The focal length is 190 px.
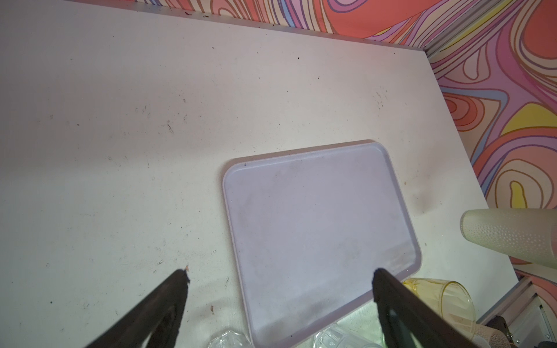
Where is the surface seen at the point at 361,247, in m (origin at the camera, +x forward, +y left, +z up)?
(0.378, -0.159, -0.138)

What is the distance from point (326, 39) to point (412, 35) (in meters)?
0.349

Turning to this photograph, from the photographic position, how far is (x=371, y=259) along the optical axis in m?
0.380

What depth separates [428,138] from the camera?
54.5cm

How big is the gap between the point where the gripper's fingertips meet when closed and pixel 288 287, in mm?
249

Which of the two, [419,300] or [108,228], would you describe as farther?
[108,228]

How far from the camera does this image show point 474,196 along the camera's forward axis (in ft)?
1.830

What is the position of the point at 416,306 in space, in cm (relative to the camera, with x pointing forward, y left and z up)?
(6.7, -4.7, -4.4)

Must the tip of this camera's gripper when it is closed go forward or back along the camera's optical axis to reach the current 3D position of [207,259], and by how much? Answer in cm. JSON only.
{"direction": "forward", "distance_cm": 18.7}

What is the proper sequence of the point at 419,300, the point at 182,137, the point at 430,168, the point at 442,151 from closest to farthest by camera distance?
1. the point at 419,300
2. the point at 182,137
3. the point at 430,168
4. the point at 442,151

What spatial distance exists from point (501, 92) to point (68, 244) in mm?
994

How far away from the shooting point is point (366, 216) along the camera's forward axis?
1.311 ft

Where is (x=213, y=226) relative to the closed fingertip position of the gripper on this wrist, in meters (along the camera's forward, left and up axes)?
(0.200, 0.100, -0.027)

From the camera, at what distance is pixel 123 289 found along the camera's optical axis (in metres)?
0.242

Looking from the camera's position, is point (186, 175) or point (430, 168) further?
point (430, 168)

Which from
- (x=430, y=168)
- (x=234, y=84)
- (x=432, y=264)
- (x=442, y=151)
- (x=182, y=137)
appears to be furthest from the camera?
(x=442, y=151)

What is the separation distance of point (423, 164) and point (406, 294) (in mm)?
550

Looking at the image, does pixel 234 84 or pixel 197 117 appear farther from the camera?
pixel 234 84

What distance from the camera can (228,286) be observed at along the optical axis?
0.927 ft

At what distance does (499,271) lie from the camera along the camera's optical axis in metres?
0.518

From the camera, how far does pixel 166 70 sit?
32.7 centimetres

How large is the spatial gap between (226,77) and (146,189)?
22.6cm

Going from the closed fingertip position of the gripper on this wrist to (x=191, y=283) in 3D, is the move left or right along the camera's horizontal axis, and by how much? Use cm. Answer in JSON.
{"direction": "left", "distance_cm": 12.1}

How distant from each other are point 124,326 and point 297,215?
29.6cm

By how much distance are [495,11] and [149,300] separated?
37.00 inches

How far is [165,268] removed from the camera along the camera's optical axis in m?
0.262

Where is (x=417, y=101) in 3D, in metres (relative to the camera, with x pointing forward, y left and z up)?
(0.570, -0.402, 0.190)
